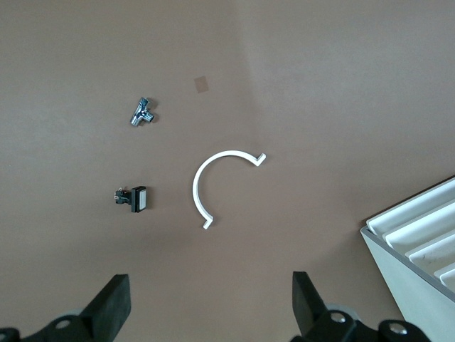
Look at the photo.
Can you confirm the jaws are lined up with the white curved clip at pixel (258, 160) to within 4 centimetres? No
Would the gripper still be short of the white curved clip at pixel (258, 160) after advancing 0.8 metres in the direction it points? No
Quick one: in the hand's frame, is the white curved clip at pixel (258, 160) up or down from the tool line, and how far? 5.4 centimetres up
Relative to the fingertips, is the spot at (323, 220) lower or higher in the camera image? Higher
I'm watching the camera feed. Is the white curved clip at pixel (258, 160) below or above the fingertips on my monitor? Above
